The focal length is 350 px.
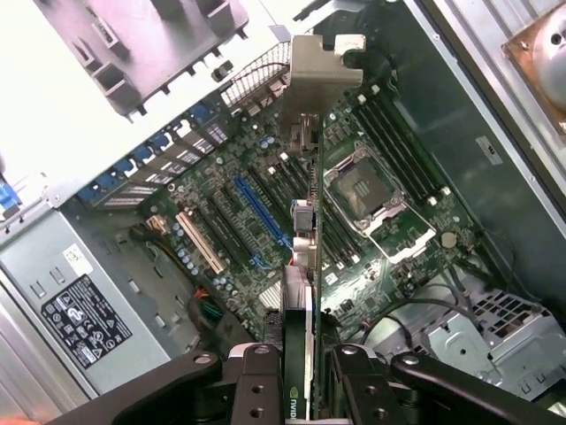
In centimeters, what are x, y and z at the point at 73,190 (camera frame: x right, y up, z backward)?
(-16.7, 2.1, -27.7)

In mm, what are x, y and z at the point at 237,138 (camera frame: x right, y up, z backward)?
(-55, 95, -424)

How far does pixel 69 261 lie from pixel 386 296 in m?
0.344

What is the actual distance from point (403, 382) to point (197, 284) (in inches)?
13.38

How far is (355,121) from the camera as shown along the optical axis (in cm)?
42.3

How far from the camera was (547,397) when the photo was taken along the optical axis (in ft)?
1.164

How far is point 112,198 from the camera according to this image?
1.095 ft

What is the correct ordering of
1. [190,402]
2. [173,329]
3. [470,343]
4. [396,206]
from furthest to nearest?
[396,206], [470,343], [173,329], [190,402]

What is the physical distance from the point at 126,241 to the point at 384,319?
1.048 ft

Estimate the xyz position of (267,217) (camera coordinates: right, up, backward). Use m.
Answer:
(-0.018, -0.001, -0.420)

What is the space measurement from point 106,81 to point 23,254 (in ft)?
0.738

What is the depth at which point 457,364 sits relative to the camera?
354mm

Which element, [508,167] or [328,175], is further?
[328,175]

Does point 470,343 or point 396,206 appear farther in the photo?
point 396,206

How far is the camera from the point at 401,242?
42.9cm

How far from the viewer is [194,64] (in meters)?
0.438

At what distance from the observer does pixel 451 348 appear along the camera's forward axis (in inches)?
13.92

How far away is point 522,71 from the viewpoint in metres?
0.432

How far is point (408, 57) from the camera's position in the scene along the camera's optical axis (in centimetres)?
33.0

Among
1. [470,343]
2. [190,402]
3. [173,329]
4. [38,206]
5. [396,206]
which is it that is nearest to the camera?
[190,402]

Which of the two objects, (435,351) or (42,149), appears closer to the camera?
(435,351)

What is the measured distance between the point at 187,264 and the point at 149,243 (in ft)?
0.185

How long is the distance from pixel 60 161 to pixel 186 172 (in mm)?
169
